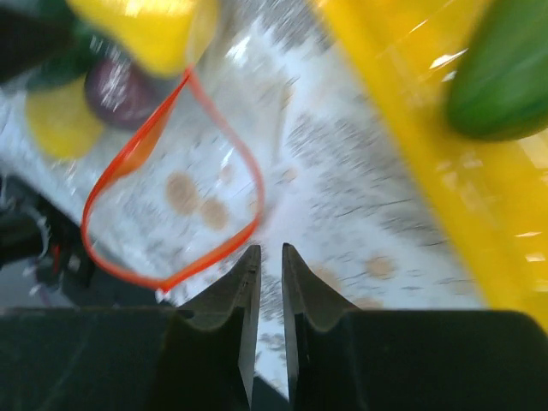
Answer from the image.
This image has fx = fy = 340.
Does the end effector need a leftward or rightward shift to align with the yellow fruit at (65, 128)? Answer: left
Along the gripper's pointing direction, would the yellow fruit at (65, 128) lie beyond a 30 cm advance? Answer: No.
